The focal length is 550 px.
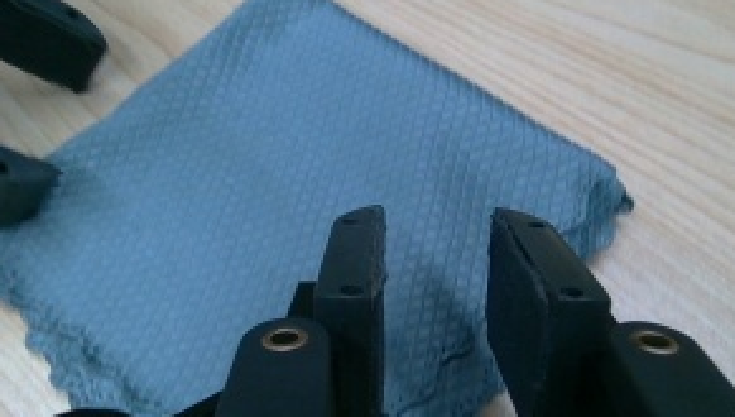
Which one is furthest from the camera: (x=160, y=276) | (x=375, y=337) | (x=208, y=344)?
(x=160, y=276)

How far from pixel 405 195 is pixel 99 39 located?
104 mm

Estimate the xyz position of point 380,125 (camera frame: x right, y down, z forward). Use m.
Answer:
(0.004, -0.022, 0.145)

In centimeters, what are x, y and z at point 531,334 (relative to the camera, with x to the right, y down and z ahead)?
(2.2, 1.7, 7.3)

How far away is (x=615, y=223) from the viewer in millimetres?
126

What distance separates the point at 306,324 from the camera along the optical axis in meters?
0.072

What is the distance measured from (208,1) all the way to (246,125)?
0.061 m

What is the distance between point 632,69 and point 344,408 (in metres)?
0.134

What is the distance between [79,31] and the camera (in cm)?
15.9

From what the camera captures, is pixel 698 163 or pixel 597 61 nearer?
pixel 698 163

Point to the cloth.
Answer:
(241, 188)

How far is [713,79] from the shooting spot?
15.2cm

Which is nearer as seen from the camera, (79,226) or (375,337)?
(375,337)

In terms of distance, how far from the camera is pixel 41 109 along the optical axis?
0.170m

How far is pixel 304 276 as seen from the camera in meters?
0.118

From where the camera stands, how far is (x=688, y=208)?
0.433 feet

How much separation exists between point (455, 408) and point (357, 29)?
11.1 centimetres

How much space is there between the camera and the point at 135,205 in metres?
0.144
